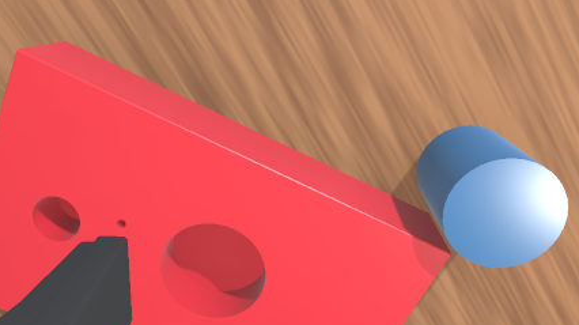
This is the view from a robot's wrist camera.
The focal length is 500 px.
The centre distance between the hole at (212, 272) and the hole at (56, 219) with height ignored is 8 cm.
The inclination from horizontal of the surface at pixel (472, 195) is 0 degrees.
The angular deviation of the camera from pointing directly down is 18 degrees.
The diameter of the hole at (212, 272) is 5 cm.
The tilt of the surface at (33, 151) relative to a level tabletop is 0 degrees.
